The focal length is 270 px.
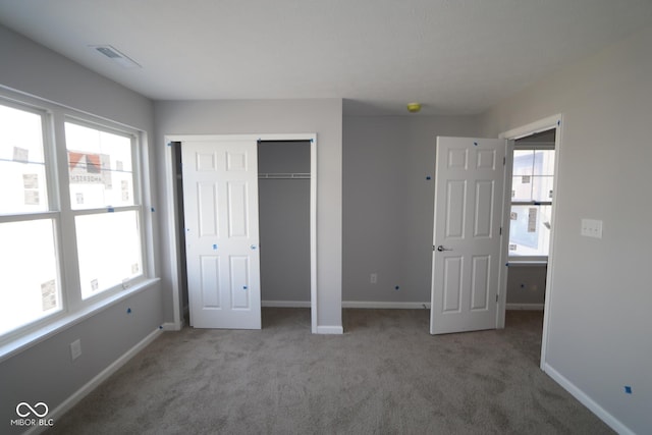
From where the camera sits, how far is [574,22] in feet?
5.16

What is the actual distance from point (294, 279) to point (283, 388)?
66.1 inches

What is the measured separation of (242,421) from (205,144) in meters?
2.54

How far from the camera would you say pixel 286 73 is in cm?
225

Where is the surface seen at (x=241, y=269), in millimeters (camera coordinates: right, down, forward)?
(-946, 585, 3051)

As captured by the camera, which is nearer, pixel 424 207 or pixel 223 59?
pixel 223 59

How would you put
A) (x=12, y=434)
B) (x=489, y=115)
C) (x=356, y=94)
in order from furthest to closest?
(x=489, y=115) → (x=356, y=94) → (x=12, y=434)

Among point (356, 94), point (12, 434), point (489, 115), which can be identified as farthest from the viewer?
point (489, 115)

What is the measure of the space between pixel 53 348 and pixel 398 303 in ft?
11.3

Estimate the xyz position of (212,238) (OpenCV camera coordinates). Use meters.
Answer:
(-1.27, 0.24, 3.02)

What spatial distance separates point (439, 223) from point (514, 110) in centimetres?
136

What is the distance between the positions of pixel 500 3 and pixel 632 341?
217 cm

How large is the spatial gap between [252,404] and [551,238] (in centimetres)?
273

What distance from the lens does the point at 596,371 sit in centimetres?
193

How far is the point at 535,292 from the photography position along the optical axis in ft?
12.0

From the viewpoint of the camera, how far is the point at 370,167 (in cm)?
361

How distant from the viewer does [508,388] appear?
215 cm

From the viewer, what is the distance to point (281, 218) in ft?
12.1

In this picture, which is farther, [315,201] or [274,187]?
[274,187]

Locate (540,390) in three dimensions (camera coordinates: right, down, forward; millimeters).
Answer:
(1692, 1367, 2139)

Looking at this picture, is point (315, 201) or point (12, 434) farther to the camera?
point (315, 201)

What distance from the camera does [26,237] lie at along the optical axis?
180cm

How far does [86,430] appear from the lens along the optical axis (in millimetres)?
1764
